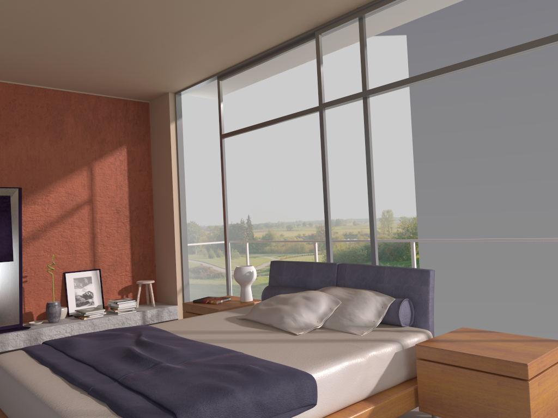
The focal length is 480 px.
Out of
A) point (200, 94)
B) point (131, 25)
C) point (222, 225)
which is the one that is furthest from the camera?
point (222, 225)

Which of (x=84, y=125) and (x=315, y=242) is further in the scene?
(x=84, y=125)

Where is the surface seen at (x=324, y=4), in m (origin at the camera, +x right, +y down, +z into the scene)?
(0.39, -1.75, 4.12)

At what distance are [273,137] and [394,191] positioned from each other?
6.50m

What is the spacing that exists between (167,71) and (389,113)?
19641 millimetres

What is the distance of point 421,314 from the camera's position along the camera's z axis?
330 cm

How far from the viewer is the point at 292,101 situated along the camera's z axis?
77.8 feet

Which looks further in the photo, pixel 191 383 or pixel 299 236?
pixel 299 236

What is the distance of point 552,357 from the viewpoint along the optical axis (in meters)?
2.55

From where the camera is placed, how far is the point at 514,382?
2394 millimetres

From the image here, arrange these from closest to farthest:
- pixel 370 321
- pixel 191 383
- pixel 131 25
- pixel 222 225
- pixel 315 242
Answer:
1. pixel 191 383
2. pixel 370 321
3. pixel 131 25
4. pixel 315 242
5. pixel 222 225

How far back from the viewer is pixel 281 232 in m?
23.5

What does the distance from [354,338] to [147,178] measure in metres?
4.74

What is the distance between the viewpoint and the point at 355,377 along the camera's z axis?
2586 millimetres

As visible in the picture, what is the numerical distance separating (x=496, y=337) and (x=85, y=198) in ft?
17.1

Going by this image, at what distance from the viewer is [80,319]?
580 cm

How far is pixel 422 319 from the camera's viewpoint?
3.29 metres

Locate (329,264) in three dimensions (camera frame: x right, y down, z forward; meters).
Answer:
(0.42, 0.46, 3.99)

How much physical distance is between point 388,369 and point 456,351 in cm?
40

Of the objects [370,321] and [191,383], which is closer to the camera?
[191,383]

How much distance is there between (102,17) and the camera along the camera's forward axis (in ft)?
13.7

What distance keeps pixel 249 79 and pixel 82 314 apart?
3.55 meters

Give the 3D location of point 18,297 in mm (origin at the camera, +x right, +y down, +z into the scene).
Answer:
(-2859, 979, 5309)
